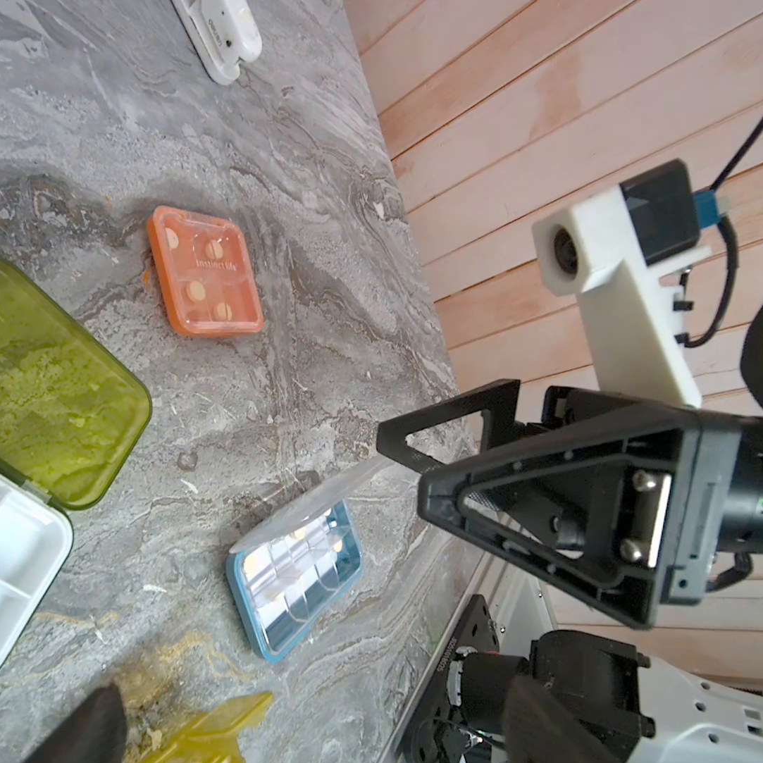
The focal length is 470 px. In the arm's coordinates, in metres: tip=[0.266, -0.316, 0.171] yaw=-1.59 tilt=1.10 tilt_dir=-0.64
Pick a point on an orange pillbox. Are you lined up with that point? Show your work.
Orange pillbox: at (201, 253)
Going straight down, the gripper lands at: (25, 657)
Gap right in the image ≈ 0.047 m
Gap up in the image ≈ 0.200 m
Image right, in the arm's axes = (cos(yaw), sin(yaw)) = (cos(-1.59), sin(-1.59)) = (-0.019, -1.000)
Image up, in the arm's axes = (-sin(yaw), cos(yaw)) = (1.000, -0.019)
Move = gap right · image right + gap up · image up = 0.047 · (-0.019, -1.000) + 0.200 · (1.000, -0.019) = (0.199, -0.051) m
Target = tip + move = (0.266, -0.316) + (0.199, -0.051) = (0.465, -0.367) m
Distance to move = √(0.199² + (-0.051)²) = 0.205 m
Lined up (within 0.02 m)? 0.205 ≥ 0.02, so no
